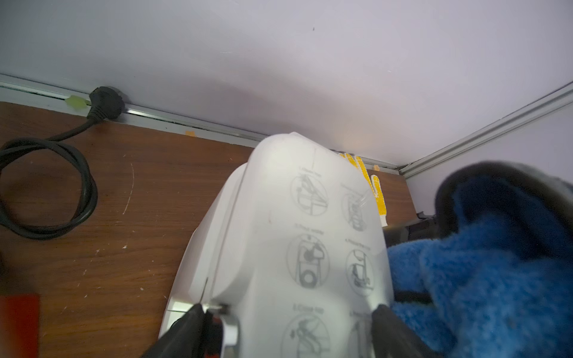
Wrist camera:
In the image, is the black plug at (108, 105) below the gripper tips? No.
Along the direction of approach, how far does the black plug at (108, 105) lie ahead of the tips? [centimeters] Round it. 24 cm from the fingertips.
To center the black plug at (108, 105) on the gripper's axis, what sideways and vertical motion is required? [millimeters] Move the gripper 254 mm left and 57 mm up.
